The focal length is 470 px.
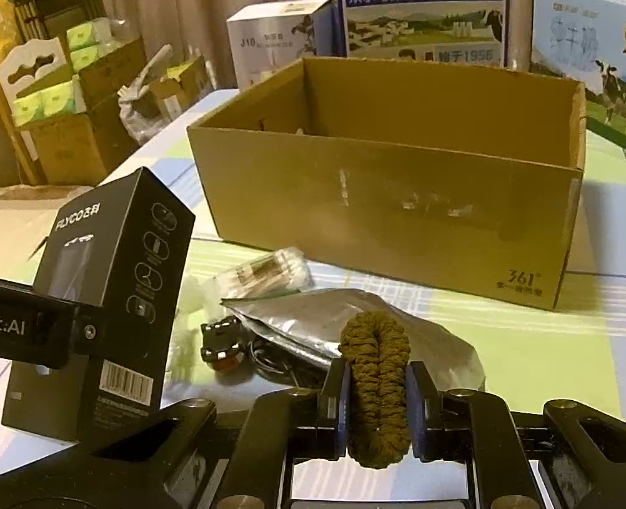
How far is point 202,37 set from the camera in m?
1.698

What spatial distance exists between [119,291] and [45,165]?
1387 millimetres

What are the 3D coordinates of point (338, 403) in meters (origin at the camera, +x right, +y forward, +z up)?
(0.005, 0.094, -0.031)

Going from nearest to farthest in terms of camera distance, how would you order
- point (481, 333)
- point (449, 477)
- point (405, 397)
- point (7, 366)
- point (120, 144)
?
point (405, 397), point (449, 477), point (481, 333), point (7, 366), point (120, 144)

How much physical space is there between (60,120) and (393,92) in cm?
107.8

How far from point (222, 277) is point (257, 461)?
0.354 metres

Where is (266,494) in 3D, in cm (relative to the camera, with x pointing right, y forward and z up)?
(-0.8, 6.0, -3.4)

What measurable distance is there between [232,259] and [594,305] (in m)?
0.336

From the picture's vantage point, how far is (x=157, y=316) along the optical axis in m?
0.204

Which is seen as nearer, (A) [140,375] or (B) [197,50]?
(A) [140,375]

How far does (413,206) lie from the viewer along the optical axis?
34.0 centimetres

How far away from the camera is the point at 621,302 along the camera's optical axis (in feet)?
1.076

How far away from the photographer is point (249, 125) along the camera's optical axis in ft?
1.580

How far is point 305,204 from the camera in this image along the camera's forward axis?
1.285ft

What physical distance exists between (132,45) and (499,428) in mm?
1585

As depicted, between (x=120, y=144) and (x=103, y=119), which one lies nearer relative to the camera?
(x=103, y=119)

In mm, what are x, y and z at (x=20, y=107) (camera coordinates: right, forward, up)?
(-883, 1145, 427)

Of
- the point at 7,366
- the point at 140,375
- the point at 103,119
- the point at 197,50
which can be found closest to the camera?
the point at 140,375

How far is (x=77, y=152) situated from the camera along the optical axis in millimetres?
1248

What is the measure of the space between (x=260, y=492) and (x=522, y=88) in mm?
480

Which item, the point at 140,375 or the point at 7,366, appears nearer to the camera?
the point at 140,375

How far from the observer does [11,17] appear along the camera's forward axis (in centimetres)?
126.1

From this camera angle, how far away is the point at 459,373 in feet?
0.873
